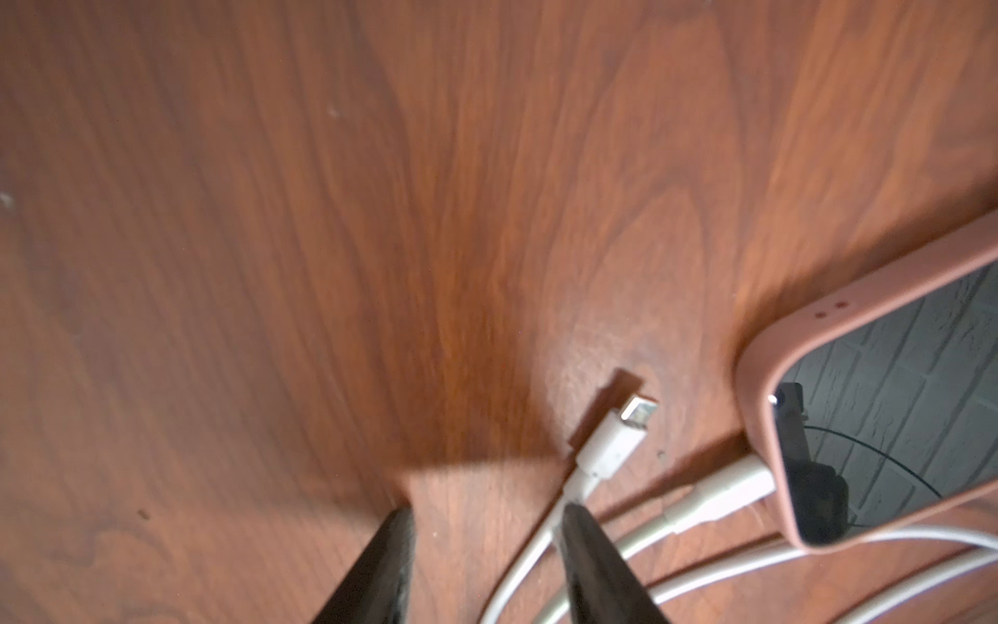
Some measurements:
Sideways distance, fingertips to the white plug at [730, 485]? Use cm. Count right as positive.
=> 6.5
In the hand cam, gripper up or down to aim squarely at the loose connector at [621, 433]?
=> up
The loose connector at [621, 433] is on the left or the right of the end effector?
=> right
